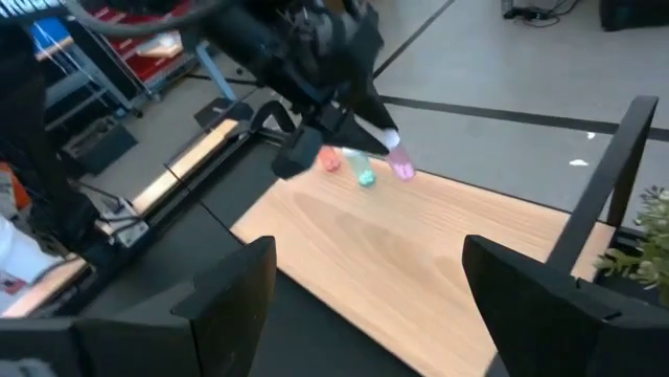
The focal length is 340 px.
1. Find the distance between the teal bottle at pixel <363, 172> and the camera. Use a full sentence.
The depth of the teal bottle at pixel <363, 172> is 449mm.
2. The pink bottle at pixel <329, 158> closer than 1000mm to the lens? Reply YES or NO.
YES
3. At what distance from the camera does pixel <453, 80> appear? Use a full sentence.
The camera is separated from pixel <453, 80> by 2077mm.
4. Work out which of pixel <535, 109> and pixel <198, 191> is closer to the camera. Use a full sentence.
Between pixel <198, 191> and pixel <535, 109>, the nearer to the camera turns out to be pixel <198, 191>.
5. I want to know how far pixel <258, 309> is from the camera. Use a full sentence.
Pixel <258, 309> appears at a camera distance of 89mm.
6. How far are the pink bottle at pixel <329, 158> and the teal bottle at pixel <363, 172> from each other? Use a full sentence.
Taking depth into account, the pink bottle at pixel <329, 158> and the teal bottle at pixel <363, 172> are 67mm apart.
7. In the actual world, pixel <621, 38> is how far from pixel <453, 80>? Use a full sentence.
The distance separating pixel <621, 38> and pixel <453, 80> is roughly 847mm.
